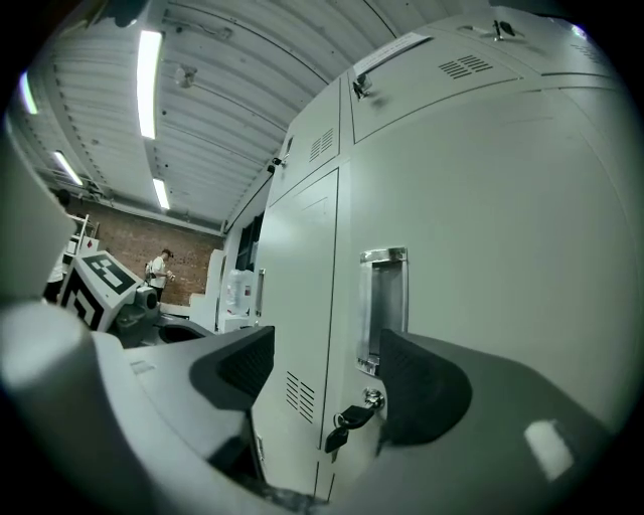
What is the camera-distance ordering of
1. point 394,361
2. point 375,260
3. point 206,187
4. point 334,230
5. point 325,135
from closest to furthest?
point 394,361 < point 375,260 < point 334,230 < point 325,135 < point 206,187

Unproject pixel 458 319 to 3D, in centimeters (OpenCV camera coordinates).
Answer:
(9.4, 4.5, 8.1)

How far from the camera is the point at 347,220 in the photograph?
17.9 centimetres

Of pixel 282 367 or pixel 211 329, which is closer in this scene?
pixel 282 367

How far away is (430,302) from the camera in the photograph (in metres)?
0.10

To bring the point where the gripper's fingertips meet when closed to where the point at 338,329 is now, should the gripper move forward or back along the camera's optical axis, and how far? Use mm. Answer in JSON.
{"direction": "forward", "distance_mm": 48}

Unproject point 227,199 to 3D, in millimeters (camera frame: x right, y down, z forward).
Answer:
(-2117, -1215, 2881)

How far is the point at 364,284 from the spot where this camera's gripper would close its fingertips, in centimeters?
6.5

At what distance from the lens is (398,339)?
3.07 inches

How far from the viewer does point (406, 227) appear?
0.12m

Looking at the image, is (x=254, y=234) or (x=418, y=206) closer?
(x=418, y=206)

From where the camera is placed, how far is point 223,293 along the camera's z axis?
3.15 m

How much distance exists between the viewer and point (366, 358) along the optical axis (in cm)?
12.2

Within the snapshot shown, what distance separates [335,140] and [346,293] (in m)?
0.26

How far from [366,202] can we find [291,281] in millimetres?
164

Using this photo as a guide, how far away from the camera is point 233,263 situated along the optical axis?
3435 millimetres

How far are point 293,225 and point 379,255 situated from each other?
0.603ft

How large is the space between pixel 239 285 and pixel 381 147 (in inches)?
63.83

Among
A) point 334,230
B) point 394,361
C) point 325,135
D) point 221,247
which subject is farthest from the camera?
point 221,247

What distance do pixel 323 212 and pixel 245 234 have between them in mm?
4019

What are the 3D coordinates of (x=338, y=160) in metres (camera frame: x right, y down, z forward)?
(0.022, -0.151, 0.219)

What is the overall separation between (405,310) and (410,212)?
3.37 inches

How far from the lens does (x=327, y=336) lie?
0.16 metres

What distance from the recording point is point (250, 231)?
3581 millimetres

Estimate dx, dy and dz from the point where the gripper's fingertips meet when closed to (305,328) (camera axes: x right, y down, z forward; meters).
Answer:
(-0.019, 0.046, 0.086)

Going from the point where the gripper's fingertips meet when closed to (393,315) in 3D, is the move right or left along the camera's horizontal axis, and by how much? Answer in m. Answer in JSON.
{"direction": "right", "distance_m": 0.065}

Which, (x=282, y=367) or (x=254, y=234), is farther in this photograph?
(x=254, y=234)
